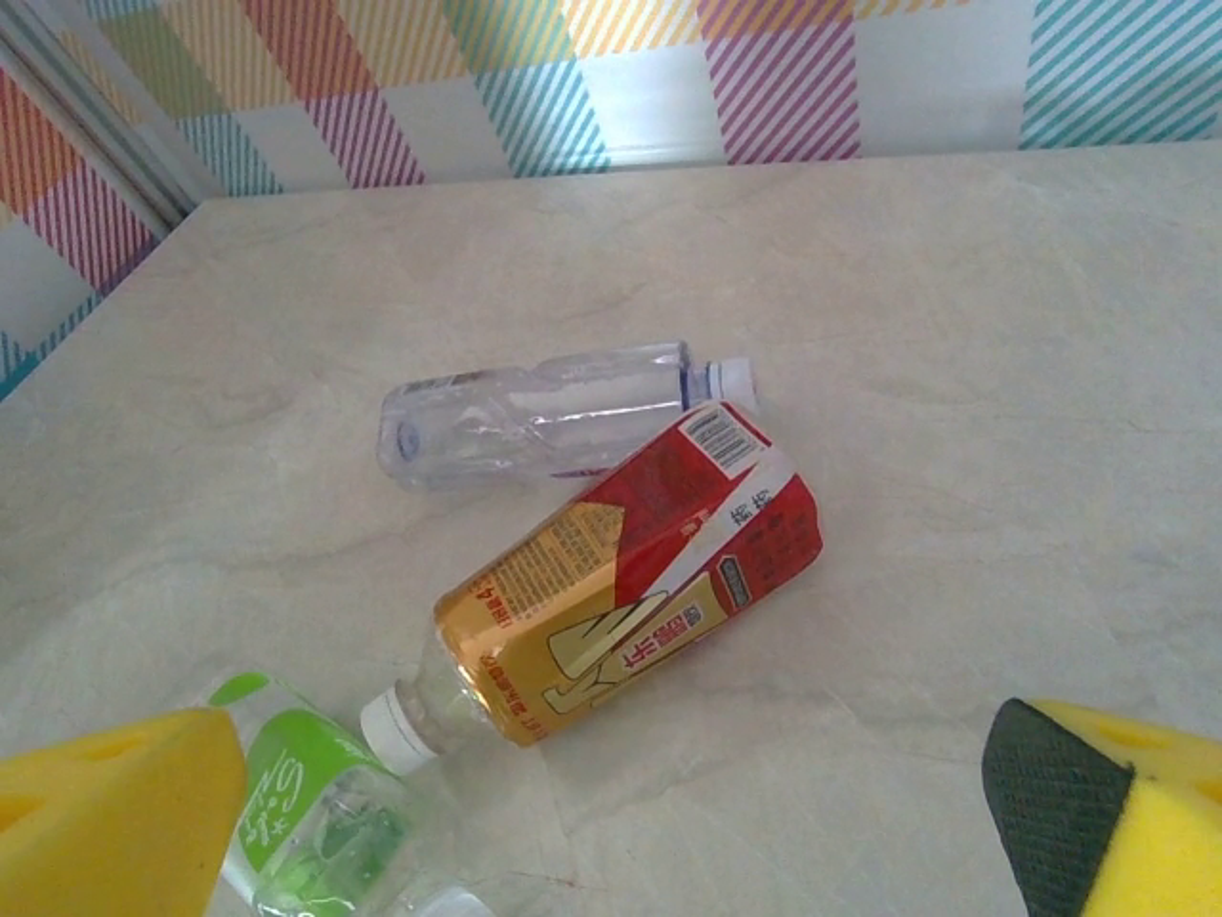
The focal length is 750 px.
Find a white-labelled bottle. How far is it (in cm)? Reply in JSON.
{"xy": [562, 419], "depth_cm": 34.1}
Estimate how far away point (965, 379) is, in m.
0.336
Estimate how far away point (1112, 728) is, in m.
0.080
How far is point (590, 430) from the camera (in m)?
0.340
